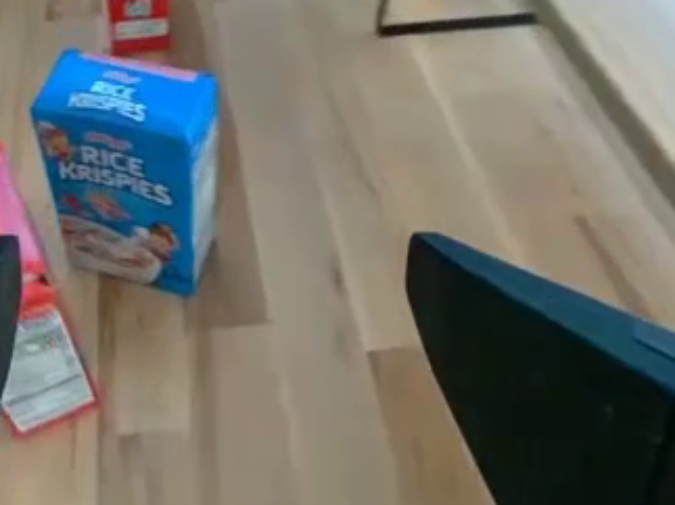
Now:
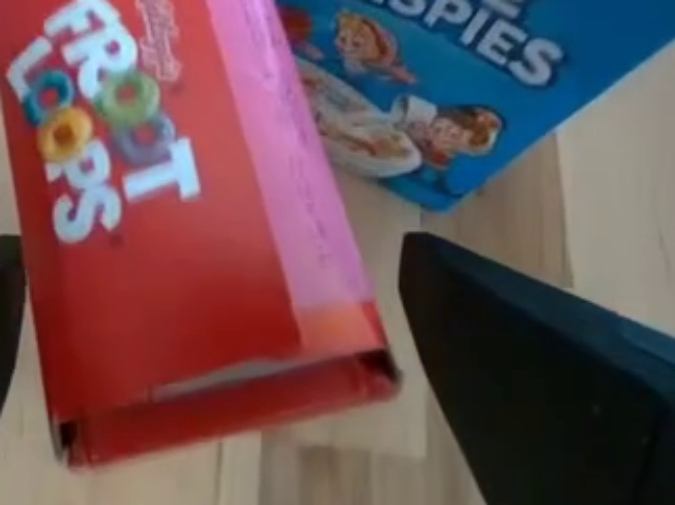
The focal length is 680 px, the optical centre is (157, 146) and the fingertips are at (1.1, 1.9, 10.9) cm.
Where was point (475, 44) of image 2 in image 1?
[139, 193]
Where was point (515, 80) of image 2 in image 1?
[161, 205]
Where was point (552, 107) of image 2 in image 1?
[182, 214]
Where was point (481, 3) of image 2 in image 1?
[130, 174]
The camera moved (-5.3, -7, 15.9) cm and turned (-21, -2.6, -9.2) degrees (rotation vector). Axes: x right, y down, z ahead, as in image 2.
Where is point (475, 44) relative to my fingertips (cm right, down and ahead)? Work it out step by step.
Match in image 1: (139, 193)
Lens distortion: small
With the camera's turn undone = (139, 193) rotated by (21, 2.6, 9.2) degrees = (183, -63)
Shift in x = 183 − 475 = -292 px
Pixels from centre = 183 − 157 = 26 px
Depth = (focal length × move right − pixels from centre × move ahead) / shift = (680 × (-5.3) − 26 × 15.9) / (-292) = (-3604 − 413.4) / (-292) = -4017.4 / (-292) = 13.8 cm
Right of the camera = (x − centre x) × depth / focal length = (475 − 157) × 13.8 / 680 = 6.5 cm
Down from the camera = (y − centre y) × depth / focal length = (44 − 146) × 13.8 / 680 = -2.1 cm
From the fingertips = (right, down, depth) − fingertips = (6.5, -2.1, 13.8) − (1.1, 1.9, 10.9) = (5.4, -4.0, 2.9) cm
Between the fingers? no
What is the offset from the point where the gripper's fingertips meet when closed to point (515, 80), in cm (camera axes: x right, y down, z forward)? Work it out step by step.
Match in image 1: (161, 205)
Lens distortion: small
With the camera's turn undone = (161, 205) rotated by (21, 2.6, 9.2) degrees = (204, -46)
Shift in x = 204 − 515 = -311 px
Pixels from centre = 204 − 157 = 47 px
Depth = (focal length × move right − pixels from centre × move ahead) / shift = (680 × (-5.3) − 47 × 15.9) / (-311) = (-3604 − 747.3) / (-311) = -4351.3 / (-311) = 14.0 cm
Right of the camera = (x − centre x) × depth / focal length = (515 − 157) × 14.0 / 680 = 7.4 cm
Down from the camera = (y − centre y) × depth / focal length = (80 − 146) × 14.0 / 680 = -1.4 cm
From the fingertips = (right, down, depth) − fingertips = (7.4, -1.4, 14.0) − (1.1, 1.9, 10.9) = (6.3, -3.3, 3.1) cm
Between the fingers? no
